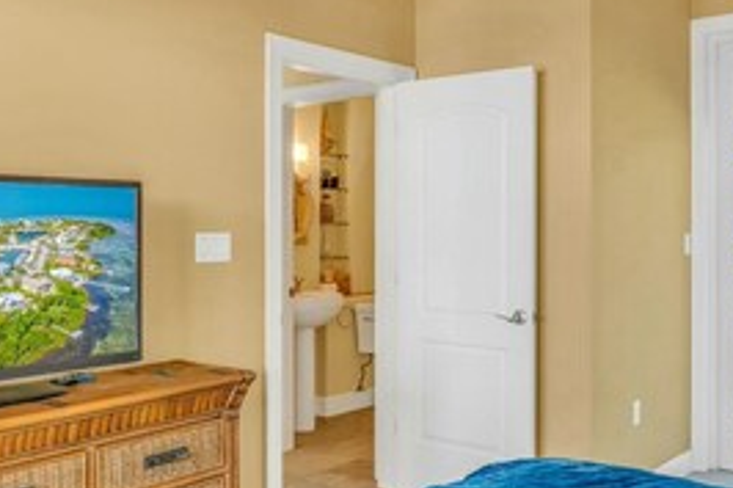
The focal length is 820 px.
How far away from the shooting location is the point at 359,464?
453 centimetres

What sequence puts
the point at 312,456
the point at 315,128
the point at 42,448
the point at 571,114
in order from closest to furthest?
the point at 42,448, the point at 571,114, the point at 312,456, the point at 315,128

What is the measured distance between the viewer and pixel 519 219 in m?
3.58

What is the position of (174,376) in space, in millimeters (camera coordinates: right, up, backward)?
(-592, -416, -2716)

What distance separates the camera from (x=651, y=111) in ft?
12.8

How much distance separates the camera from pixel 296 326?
5.04 meters

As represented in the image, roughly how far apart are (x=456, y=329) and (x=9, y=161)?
6.64ft

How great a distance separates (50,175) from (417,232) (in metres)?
1.77

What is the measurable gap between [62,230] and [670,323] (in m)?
2.92

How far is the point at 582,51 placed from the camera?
3.47 m

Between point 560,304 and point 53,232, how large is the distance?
208 centimetres

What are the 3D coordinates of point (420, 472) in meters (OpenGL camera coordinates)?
(0.28, -1.09, -3.94)

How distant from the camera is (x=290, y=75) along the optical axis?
16.8 ft

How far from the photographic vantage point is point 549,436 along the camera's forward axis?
11.8 feet

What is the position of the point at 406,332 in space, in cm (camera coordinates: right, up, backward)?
(21, -42, -401)

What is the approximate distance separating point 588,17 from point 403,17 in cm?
97

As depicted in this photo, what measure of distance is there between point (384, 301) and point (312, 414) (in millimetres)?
1552

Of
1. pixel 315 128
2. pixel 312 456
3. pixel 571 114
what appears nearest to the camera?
pixel 571 114

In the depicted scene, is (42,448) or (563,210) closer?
(42,448)

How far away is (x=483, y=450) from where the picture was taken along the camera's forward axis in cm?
373

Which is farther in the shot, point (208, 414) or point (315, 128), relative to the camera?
point (315, 128)

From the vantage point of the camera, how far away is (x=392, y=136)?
13.3ft
